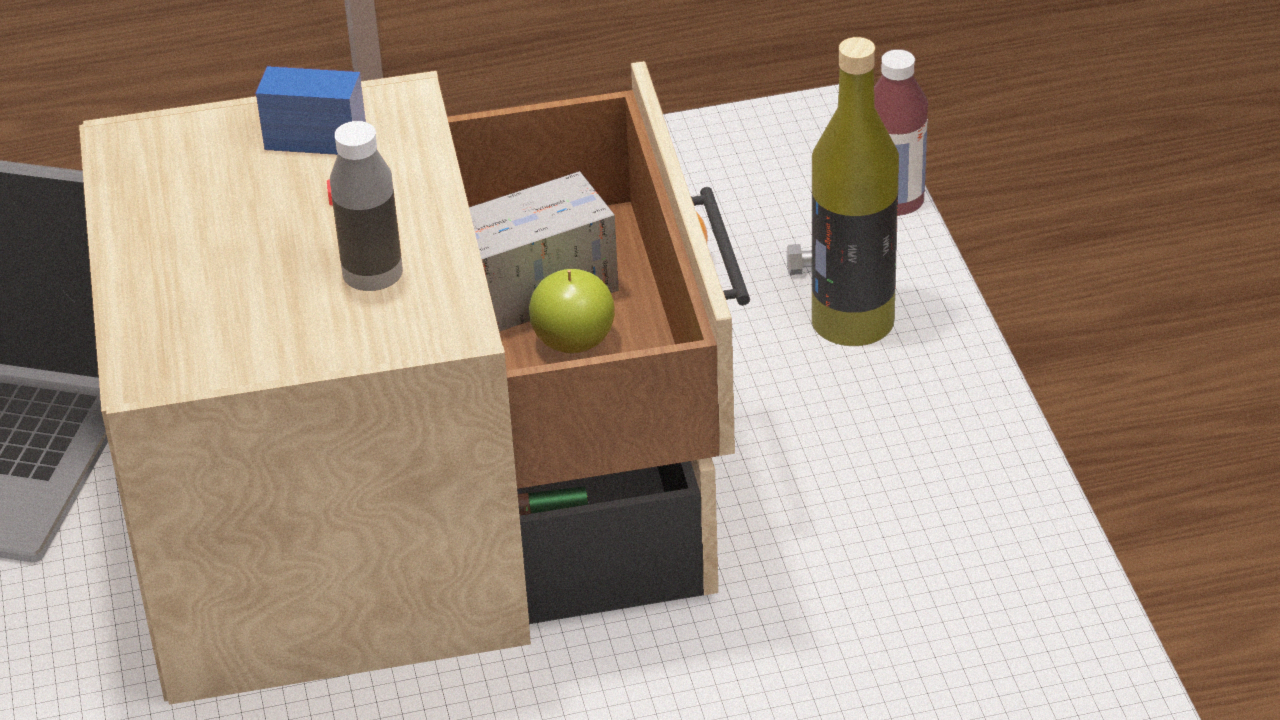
(1) Which one's further back, the surface at x=496, y=82 or the block at x=307, y=108?
Solution: the surface at x=496, y=82
(2) Which one's further back, the surface at x=1073, y=36 or the surface at x=600, y=367?
Solution: the surface at x=1073, y=36
(3) Give me the depth of the bottle at x=854, y=211. Answer in meters.
Solution: 2.50 meters
(4) Please tell me the depth of the surface at x=1036, y=593 as seen from the camera. Answer in meters.
Solution: 2.36 meters
(5) Distance of the box at x=543, y=241 from the lens? Answer in meters.
Solution: 2.35 meters
